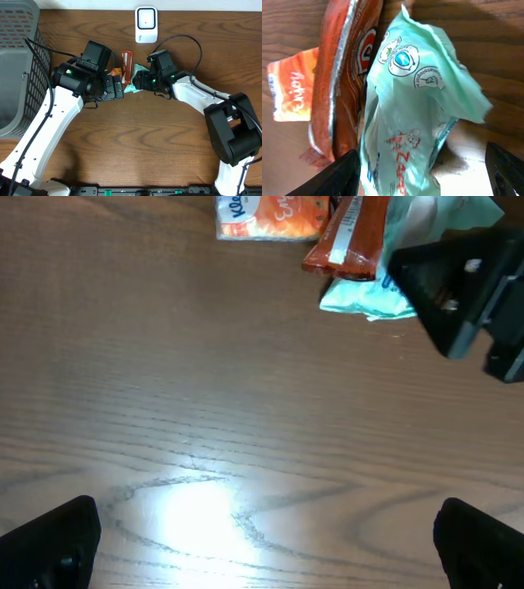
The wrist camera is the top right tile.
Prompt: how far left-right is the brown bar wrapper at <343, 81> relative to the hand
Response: About 4 cm to the left.

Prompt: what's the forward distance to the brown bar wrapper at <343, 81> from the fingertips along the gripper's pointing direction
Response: 2 cm from the fingertips.

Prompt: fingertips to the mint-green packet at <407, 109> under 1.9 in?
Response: yes

